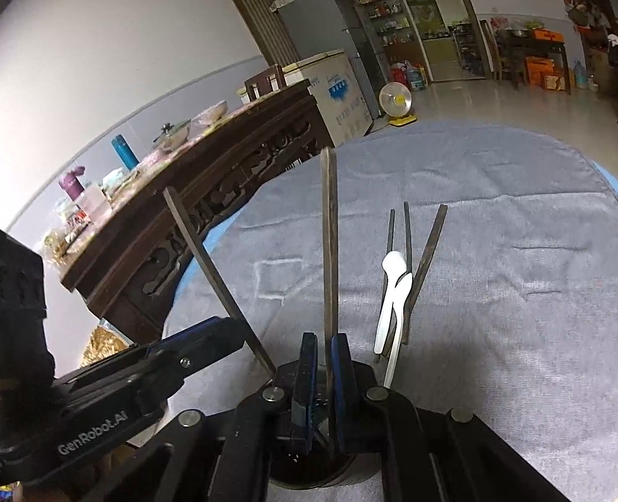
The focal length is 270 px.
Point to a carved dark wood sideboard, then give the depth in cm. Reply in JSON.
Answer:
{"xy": [210, 205], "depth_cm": 61.3}

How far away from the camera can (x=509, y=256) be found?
257mm

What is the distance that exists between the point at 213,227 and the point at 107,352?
2.620 feet

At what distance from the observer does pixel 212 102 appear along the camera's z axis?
66.31 inches

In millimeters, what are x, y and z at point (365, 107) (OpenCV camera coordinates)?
(555, -1466, 2445)

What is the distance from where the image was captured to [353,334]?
0.280m

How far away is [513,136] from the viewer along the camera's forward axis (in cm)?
43.6

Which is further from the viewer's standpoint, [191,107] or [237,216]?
[191,107]

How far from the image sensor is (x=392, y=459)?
0.162 ft

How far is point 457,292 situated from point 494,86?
13.265ft

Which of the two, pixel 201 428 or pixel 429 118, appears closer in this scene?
pixel 201 428

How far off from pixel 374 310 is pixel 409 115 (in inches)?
106.96

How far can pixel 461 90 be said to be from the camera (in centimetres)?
276.4

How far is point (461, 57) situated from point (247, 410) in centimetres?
549.5

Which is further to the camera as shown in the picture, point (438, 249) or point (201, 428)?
point (438, 249)

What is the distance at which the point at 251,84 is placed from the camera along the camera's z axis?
1412 mm

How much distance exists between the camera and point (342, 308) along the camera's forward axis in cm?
31.1

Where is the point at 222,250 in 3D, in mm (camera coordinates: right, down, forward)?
(-175, -3, 534)
